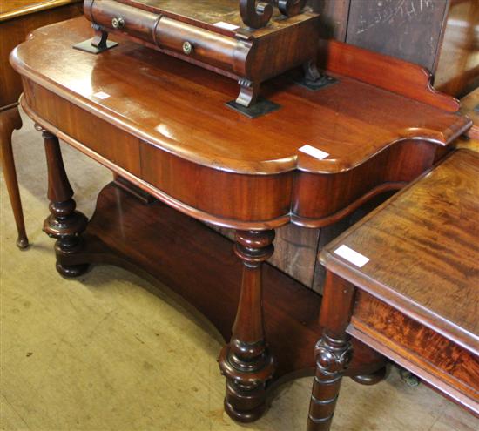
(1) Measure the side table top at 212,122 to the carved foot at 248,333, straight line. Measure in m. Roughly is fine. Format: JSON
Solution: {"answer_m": 0.6}
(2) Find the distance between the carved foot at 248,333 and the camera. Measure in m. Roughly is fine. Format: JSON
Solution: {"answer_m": 2.5}
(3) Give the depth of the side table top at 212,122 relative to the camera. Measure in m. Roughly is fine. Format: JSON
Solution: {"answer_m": 2.3}
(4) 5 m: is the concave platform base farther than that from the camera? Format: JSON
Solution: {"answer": false}
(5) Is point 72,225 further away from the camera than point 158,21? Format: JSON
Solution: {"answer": true}
